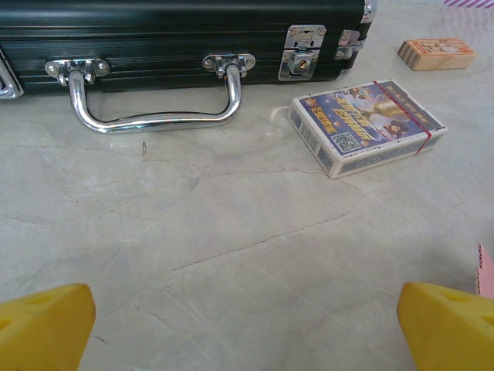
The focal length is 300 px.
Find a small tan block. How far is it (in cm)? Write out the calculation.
Position in the image: (436, 52)
Endpoints: (399, 55), (475, 53)
Size in the image = √((475 − 399)² + (55 − 53)²) = 76 px
Real size ≈ 6.6 cm
Distance from the camera = focal length × real size ÷ size in the image = 300 × 6.6 ÷ 76 = 26.1 cm
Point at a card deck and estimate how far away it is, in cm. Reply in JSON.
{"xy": [367, 125], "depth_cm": 19.3}
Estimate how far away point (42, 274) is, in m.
0.138
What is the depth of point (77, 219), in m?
0.155
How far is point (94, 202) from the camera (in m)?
0.162
